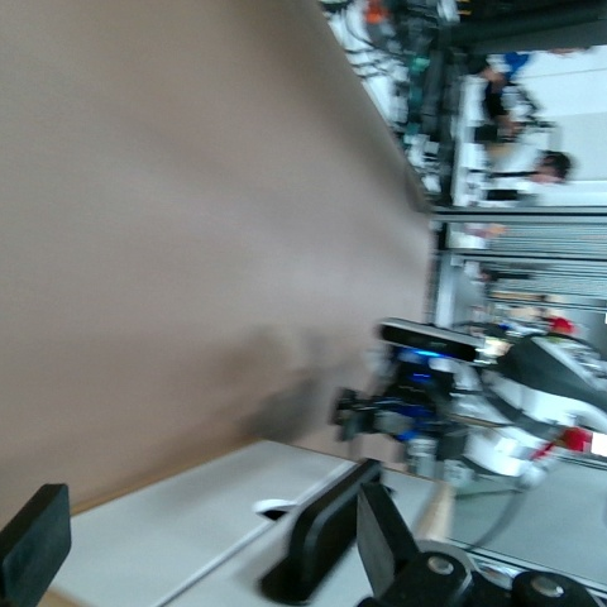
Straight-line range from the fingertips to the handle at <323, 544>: 14.9 cm.
